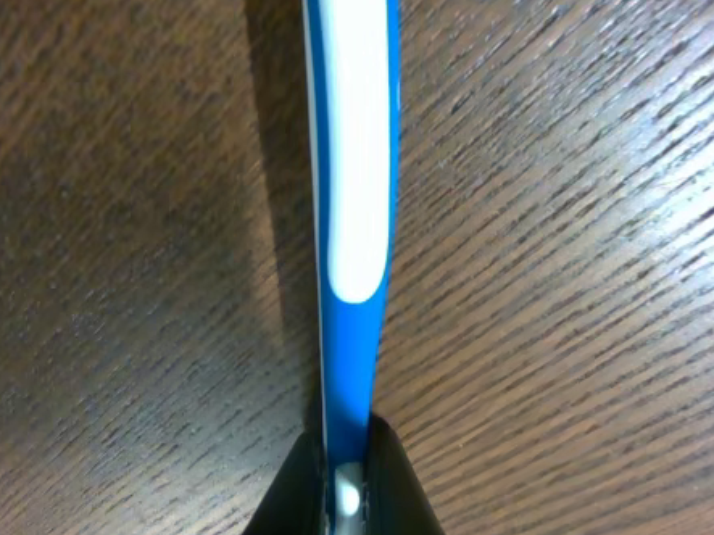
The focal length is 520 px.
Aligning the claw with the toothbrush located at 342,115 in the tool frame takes zero centimetres right and six centimetres up.
